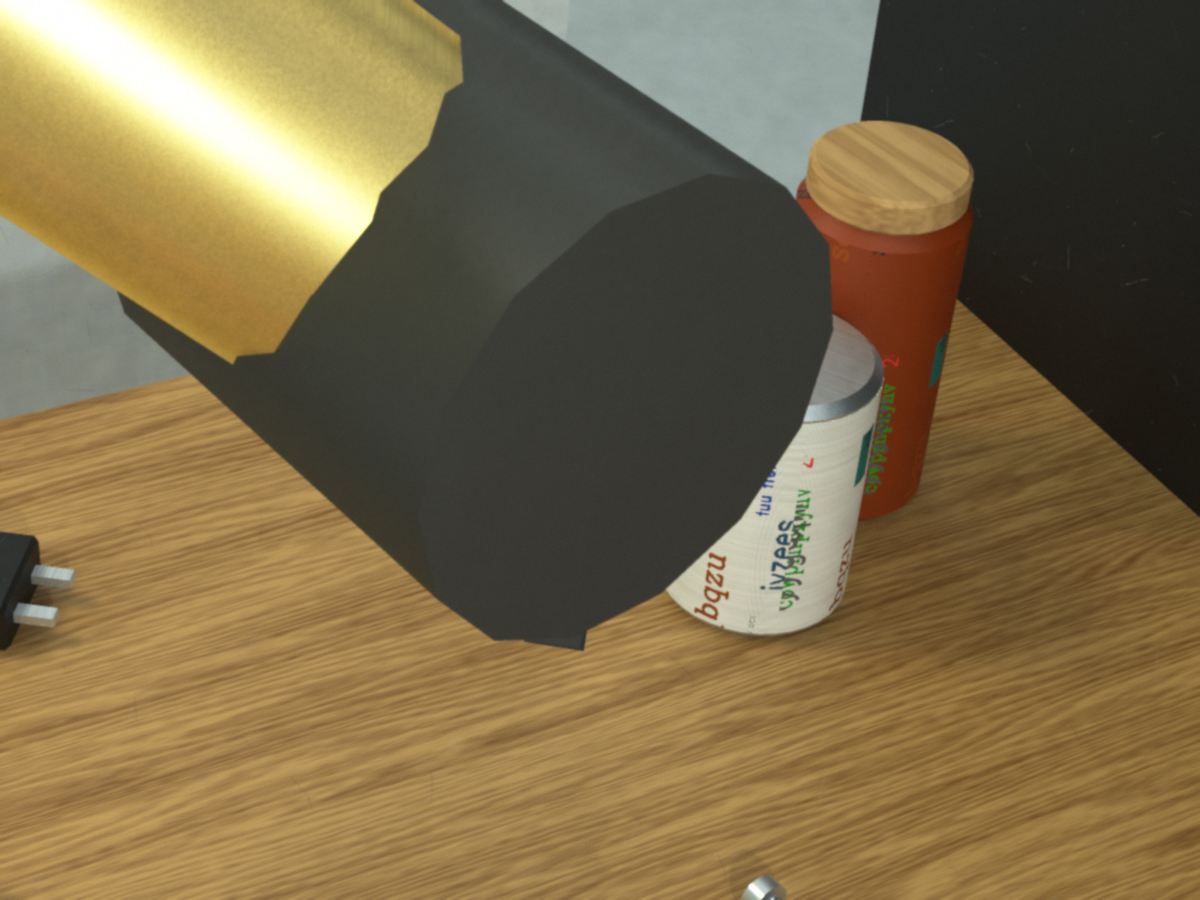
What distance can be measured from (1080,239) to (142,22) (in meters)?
0.749

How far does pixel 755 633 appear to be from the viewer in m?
0.923

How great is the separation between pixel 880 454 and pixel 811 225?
0.596 metres

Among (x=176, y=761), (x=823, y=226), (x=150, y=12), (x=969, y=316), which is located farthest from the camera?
(x=969, y=316)

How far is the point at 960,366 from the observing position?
1.083 meters

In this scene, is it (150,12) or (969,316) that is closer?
(150,12)

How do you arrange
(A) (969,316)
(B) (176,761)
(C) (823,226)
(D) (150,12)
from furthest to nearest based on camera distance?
(A) (969,316)
(C) (823,226)
(B) (176,761)
(D) (150,12)

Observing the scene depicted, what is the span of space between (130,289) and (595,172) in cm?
7.4

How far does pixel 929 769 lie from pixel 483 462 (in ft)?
1.830

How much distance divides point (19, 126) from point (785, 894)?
1.750ft

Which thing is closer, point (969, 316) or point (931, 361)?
point (931, 361)

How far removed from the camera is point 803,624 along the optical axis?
926 mm

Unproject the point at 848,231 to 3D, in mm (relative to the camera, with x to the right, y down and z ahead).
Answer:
(93, -82, 907)

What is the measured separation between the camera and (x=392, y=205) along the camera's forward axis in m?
0.352

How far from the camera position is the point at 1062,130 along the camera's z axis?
1.027 meters

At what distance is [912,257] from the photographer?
2.970 ft

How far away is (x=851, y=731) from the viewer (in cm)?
89.2

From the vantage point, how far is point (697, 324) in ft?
1.203

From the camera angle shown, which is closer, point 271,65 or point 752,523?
point 271,65

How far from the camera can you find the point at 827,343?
1.287 feet

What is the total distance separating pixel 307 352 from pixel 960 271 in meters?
0.602

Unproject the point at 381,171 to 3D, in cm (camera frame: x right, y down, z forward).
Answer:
(-3.2, -4.1, 35.4)

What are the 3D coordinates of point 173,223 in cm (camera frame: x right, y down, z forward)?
(-6.1, -3.3, 35.0)
